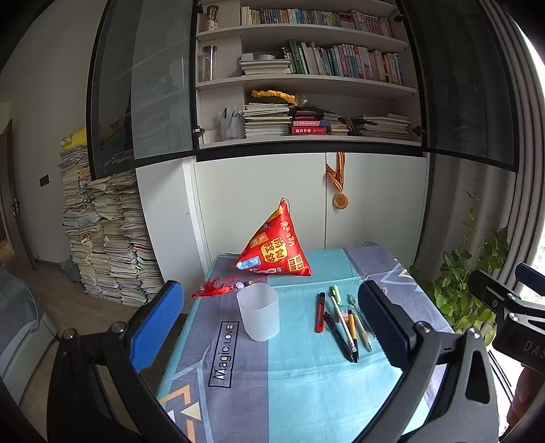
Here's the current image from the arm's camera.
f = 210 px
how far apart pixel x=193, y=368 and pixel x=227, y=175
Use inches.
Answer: roughly 26.7 in
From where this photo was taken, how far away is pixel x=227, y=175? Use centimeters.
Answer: roughly 79.6 cm
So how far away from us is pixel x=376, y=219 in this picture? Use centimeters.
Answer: roughly 87.1 cm
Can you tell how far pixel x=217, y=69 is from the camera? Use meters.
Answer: roughly 0.702 m
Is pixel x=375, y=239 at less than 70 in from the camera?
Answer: yes
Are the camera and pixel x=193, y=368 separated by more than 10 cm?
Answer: yes
